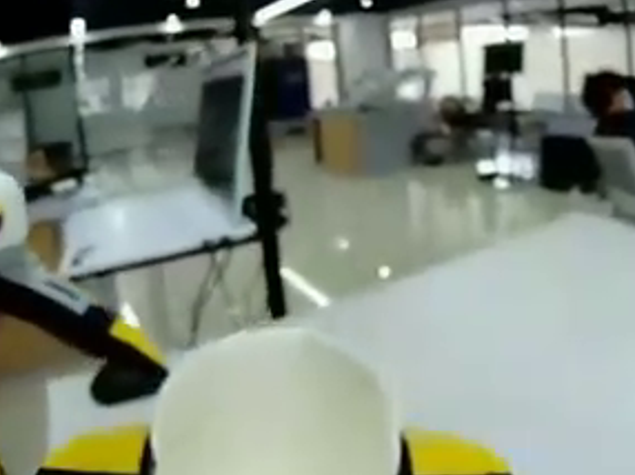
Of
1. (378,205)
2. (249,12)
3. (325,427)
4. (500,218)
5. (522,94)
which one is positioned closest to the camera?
(325,427)

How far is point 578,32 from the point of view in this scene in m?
4.55

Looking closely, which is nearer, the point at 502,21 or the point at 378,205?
the point at 378,205

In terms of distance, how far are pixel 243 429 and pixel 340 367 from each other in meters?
0.03

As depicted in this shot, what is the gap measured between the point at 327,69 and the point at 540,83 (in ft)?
8.41

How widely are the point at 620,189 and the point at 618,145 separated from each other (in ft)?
1.16

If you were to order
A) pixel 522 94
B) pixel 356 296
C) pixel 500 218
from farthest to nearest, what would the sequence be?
pixel 522 94
pixel 500 218
pixel 356 296

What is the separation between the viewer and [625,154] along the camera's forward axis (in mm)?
1744

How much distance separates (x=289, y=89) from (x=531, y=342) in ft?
17.35

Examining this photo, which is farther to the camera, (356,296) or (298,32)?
(298,32)

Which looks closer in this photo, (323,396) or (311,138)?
(323,396)

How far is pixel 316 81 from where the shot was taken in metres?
5.44

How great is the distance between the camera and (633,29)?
13.359 feet

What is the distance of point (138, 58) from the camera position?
5.25 meters

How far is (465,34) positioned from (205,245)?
5.64 m

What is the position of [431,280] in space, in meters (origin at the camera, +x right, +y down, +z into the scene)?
(0.194, 0.073, 0.783)

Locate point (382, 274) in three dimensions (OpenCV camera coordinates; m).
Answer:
(0.422, 0.235, 3.005)

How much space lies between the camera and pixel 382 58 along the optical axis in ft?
18.23

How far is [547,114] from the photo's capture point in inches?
176.16

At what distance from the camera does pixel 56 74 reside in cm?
497.8

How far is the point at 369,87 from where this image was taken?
5234 mm

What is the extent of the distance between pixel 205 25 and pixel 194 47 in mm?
318

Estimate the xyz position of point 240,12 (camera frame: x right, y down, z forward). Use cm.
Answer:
(-10.9, -33.9, 64.6)
